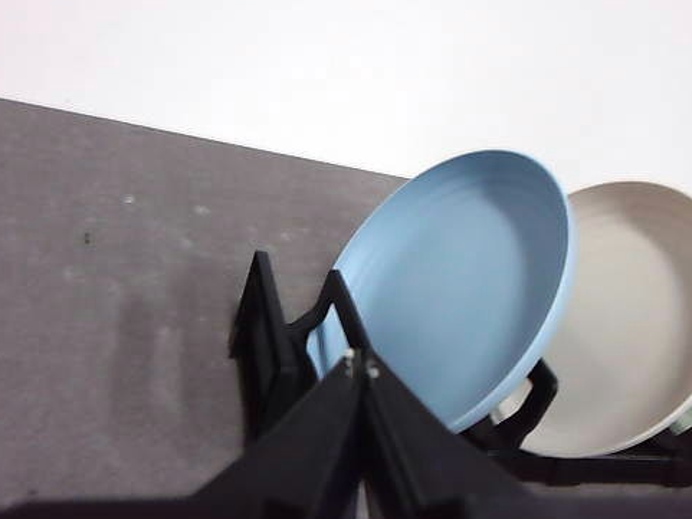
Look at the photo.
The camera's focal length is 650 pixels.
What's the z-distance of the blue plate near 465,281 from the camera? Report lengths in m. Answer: Somewhere near 0.406 m.
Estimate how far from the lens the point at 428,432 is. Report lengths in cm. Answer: Somewhere near 9.6 cm.
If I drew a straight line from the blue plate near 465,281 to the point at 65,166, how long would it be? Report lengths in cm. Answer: Approximately 40.3 cm.
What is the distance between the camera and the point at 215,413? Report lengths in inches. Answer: 15.5 in or so.
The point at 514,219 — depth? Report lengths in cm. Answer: That's 40.1 cm.
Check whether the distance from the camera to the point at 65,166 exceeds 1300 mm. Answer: No
